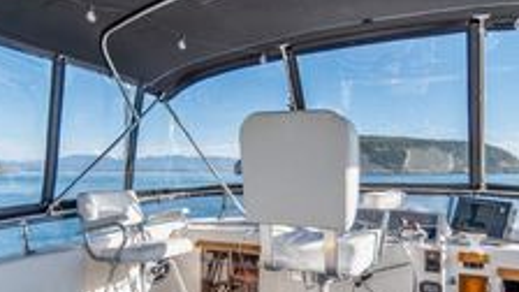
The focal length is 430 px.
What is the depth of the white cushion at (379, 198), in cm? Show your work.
Edges: (360, 199), (404, 199)
Physical span ≈ 28.1 cm
Span in the image = 404 − 360 = 44 px
Distance from the camera = focal length × physical span / span in the image = 430 × 28.1 / 44 = 274.6 cm
